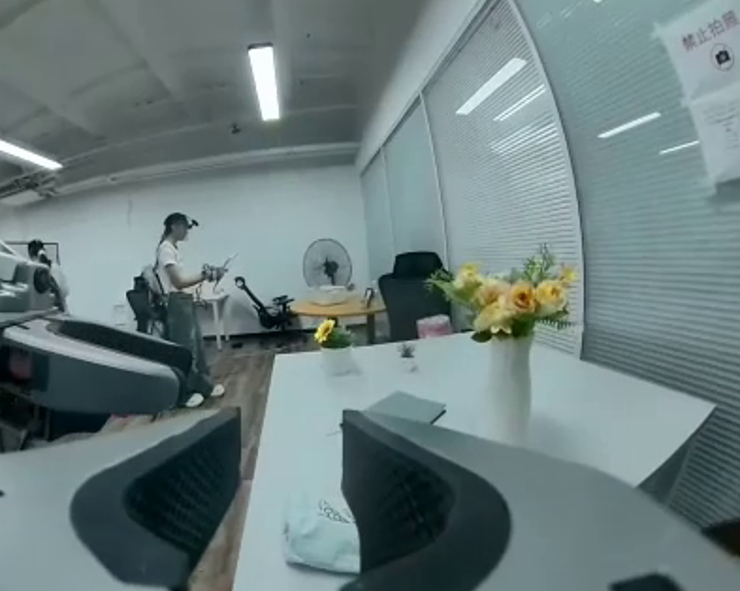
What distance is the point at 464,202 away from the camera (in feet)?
5.905

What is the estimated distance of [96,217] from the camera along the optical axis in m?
2.685

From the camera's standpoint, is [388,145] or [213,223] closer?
[388,145]

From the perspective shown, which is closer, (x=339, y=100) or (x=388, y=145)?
(x=388, y=145)

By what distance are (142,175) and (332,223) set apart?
2.668 m

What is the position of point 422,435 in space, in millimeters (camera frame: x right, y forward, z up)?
(18, 90, -45)

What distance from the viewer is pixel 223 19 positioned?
162.7 centimetres

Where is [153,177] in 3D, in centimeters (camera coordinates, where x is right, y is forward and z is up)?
(-286.6, 289.4, 160.5)

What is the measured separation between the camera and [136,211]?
9.540ft

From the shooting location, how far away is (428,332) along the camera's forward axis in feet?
6.176

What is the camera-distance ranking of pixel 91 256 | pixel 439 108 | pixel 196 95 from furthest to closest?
pixel 91 256 → pixel 196 95 → pixel 439 108

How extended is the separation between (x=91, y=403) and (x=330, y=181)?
4040 millimetres

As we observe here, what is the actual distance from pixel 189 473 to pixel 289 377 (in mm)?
893

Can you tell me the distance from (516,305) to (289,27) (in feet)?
10.223

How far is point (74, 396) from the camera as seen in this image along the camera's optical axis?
85 mm

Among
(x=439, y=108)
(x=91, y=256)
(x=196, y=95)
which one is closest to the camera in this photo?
(x=439, y=108)

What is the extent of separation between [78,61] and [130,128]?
116.7 cm

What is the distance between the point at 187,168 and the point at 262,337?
8.102 feet

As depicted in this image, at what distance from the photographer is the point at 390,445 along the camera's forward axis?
0.285 feet

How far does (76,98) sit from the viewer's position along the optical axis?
62.17 inches

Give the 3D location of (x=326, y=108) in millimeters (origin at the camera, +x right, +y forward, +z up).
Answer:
(-433, 3048, 2303)

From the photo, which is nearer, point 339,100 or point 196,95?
point 196,95

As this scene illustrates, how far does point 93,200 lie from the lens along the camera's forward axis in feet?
8.695
